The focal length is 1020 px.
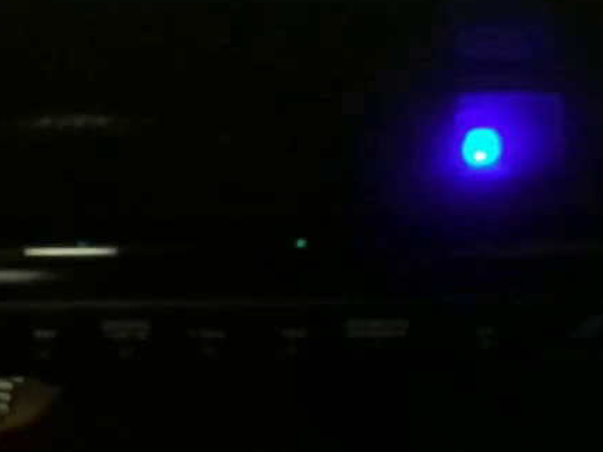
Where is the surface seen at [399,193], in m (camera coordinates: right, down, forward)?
(0.015, -0.005, 0.162)

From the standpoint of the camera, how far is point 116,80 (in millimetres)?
165

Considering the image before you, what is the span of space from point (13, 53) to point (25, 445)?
131 mm

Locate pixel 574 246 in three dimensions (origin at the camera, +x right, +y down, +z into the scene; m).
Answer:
(0.041, 0.003, 0.162)

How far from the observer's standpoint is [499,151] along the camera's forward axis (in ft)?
0.546

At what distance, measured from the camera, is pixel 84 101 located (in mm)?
163

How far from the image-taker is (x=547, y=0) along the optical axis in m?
0.178

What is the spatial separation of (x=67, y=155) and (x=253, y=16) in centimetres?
3.9

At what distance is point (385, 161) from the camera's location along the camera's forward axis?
0.538ft

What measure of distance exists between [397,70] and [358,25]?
0.034ft

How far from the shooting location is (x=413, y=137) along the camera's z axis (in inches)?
6.54

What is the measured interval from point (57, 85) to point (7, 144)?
13 millimetres

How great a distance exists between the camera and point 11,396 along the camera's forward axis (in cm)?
23.4

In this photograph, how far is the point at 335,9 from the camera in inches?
6.85

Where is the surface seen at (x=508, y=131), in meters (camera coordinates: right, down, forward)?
(0.032, -0.014, 0.168)

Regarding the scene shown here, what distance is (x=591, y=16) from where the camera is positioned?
7.00 inches

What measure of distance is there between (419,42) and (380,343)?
4.9 centimetres

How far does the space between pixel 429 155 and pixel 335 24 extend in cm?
2.7
